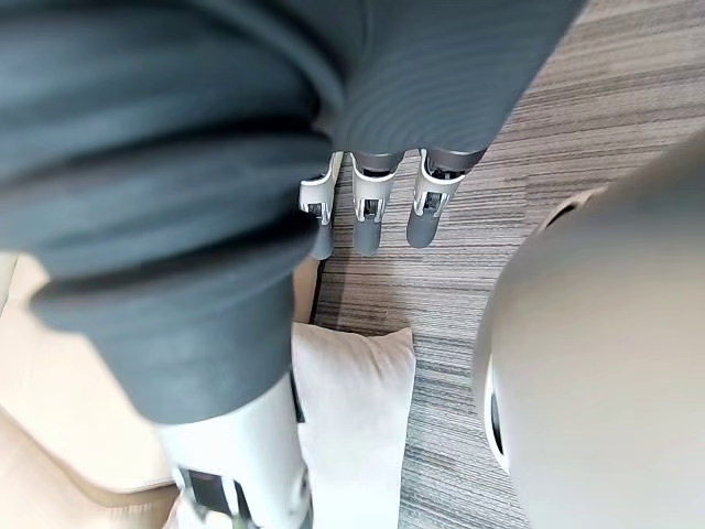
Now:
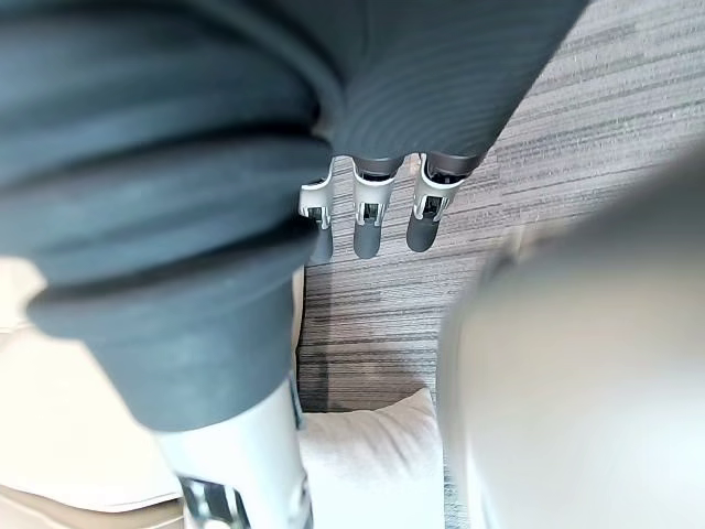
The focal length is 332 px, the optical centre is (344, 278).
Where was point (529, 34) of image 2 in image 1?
on the gripper
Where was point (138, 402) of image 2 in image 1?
on the gripper
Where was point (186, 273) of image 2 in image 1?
on the gripper
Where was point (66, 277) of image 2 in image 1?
on the gripper
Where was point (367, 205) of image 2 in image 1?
on the gripper
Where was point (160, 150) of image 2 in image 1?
on the gripper
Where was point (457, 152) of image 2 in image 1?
on the gripper
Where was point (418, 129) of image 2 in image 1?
on the gripper
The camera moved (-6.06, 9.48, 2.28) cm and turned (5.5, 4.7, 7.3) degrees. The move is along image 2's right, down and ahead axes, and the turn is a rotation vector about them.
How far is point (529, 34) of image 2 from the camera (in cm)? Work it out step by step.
Match in image 1: it moves with the camera, so can't triangulate
Estimated depth ≈ 6.1 cm
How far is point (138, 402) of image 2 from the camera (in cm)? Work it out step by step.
Match in image 1: it moves with the camera, so can't triangulate
Estimated depth ≈ 6.2 cm
